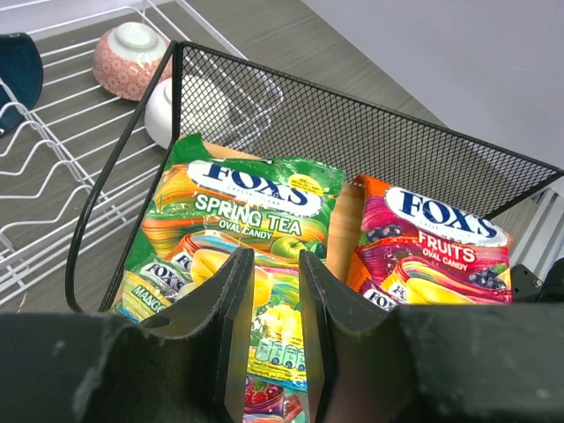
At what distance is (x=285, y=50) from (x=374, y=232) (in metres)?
0.479

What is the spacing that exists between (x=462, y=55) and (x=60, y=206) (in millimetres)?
661

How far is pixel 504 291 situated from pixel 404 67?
1.813 ft

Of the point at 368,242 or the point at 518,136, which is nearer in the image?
the point at 368,242

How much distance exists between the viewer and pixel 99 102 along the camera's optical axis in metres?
0.450

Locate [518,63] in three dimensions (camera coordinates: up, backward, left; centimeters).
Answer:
(24.3, -55.7, -38.4)

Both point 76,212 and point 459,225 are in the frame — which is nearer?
point 459,225

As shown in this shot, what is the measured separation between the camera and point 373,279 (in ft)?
0.734

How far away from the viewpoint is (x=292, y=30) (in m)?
0.644

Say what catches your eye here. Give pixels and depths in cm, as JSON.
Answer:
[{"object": "green bag", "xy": [247, 207], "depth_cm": 23.2}]

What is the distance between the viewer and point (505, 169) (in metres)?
0.260

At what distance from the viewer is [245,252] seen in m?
0.133

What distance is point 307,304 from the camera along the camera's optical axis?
104 mm

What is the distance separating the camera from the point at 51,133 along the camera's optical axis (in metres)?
0.406

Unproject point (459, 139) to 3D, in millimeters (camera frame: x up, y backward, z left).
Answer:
(53, -248, -128)

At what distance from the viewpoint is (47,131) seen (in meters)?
0.412

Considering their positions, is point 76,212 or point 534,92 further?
point 534,92

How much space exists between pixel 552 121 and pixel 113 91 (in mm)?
682
